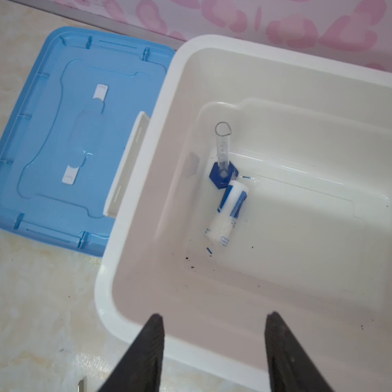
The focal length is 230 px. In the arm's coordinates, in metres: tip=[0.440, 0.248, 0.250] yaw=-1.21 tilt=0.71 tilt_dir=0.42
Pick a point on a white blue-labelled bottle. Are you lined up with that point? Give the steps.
White blue-labelled bottle: at (228, 209)
Going straight down, the gripper lands at: (217, 275)
Error right in the image ≈ 0.016 m
Error up in the image ≈ 0.083 m
Image right, in the arm's axes = (cos(yaw), sin(yaw)) = (cos(-1.21), sin(-1.21)) = (0.353, -0.936)
Image up, in the arm's axes = (-sin(yaw), cos(yaw)) = (0.936, 0.353)
Move = error right × image right + error up × image up = 0.016 × (0.353, -0.936) + 0.083 × (0.936, 0.353) = (0.083, 0.014) m
New position = tip + move = (0.440, 0.248) + (0.083, 0.014) = (0.523, 0.262) m
Length of the move = √(0.083² + 0.014²) = 0.084 m
Lined up (within 0.02 m)? 0.084 ≥ 0.02, so no
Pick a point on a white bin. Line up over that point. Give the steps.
White bin: at (348, 92)
Going straight down, the gripper lands at: (217, 275)
Error right in the image ≈ 0.118 m
Error up in the image ≈ 0.155 m
Image right, in the arm's axes = (cos(yaw), sin(yaw)) = (cos(-1.21), sin(-1.21)) = (0.353, -0.936)
Image up, in the arm's axes = (-sin(yaw), cos(yaw)) = (0.936, 0.353)
Move = error right × image right + error up × image up = 0.118 × (0.353, -0.936) + 0.155 × (0.936, 0.353) = (0.187, -0.056) m
New position = tip + move = (0.440, 0.248) + (0.187, -0.056) = (0.627, 0.192) m
Length of the move = √(0.187² + (-0.056)²) = 0.195 m
Lined up to begin with (within 0.02 m)? 0.195 ≥ 0.02, so no
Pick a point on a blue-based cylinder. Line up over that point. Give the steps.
Blue-based cylinder: at (221, 156)
Going straight down, the gripper lands at: (217, 275)
Error right in the image ≈ 0.007 m
Error up in the image ≈ 0.145 m
Image right, in the arm's axes = (cos(yaw), sin(yaw)) = (cos(-1.21), sin(-1.21)) = (0.353, -0.936)
Image up, in the arm's axes = (-sin(yaw), cos(yaw)) = (0.936, 0.353)
Move = error right × image right + error up × image up = 0.007 × (0.353, -0.936) + 0.145 × (0.936, 0.353) = (0.138, 0.045) m
New position = tip + move = (0.440, 0.248) + (0.138, 0.045) = (0.578, 0.293) m
Length of the move = √(0.138² + 0.045²) = 0.145 m
Lined up to begin with (within 0.02 m)? 0.145 ≥ 0.02, so no
